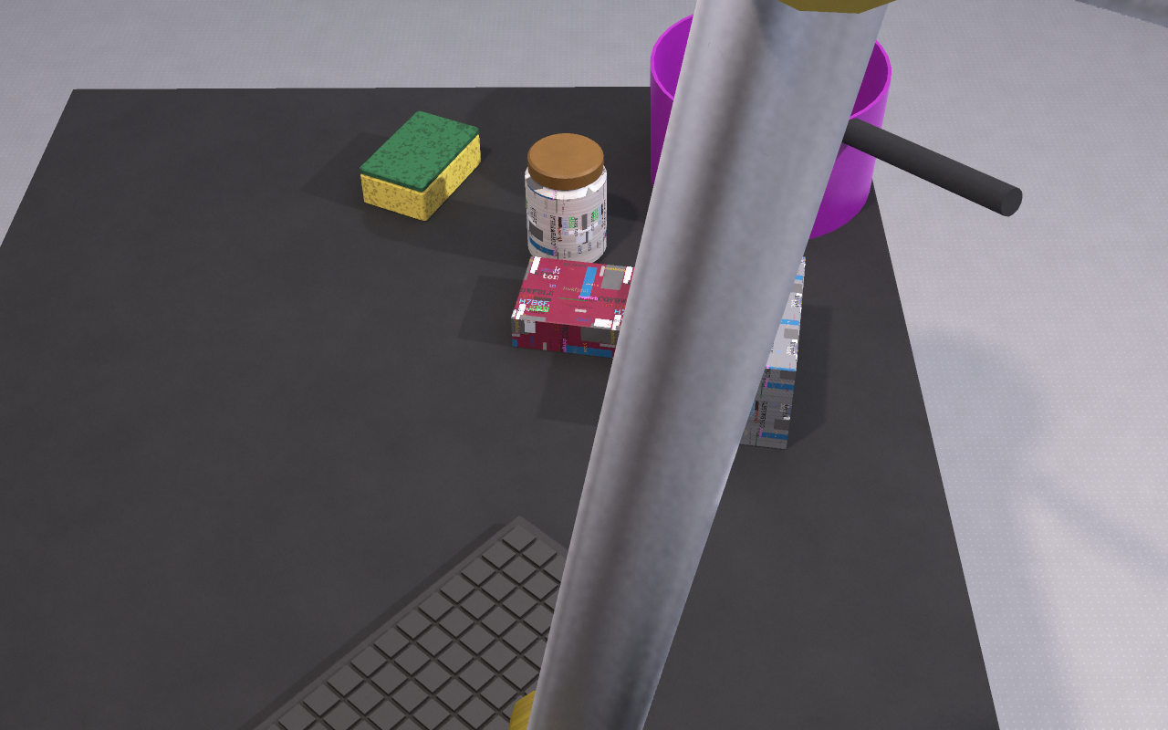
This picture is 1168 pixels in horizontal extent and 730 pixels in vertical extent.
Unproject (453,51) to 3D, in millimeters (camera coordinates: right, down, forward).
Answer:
(-262, -631, 2941)

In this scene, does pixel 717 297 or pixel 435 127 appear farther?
pixel 435 127

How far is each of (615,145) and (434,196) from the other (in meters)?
0.185

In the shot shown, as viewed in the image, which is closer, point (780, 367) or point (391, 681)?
point (391, 681)

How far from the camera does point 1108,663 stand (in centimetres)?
187.0

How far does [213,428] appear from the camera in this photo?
1.076 metres

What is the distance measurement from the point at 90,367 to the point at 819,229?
0.598m

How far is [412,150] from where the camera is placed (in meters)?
1.263

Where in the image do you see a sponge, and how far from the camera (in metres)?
[421, 165], 1.247 metres

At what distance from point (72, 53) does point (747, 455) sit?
2322 millimetres

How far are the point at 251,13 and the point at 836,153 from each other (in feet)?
9.185

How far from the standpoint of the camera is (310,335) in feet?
3.769

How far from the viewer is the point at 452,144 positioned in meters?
1.268

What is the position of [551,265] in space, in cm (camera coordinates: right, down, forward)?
(-2.6, -7.9, 116.0)

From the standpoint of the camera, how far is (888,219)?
8.321 feet

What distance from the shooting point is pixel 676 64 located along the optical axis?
1.288 meters

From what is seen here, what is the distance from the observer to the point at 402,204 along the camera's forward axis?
4.095ft
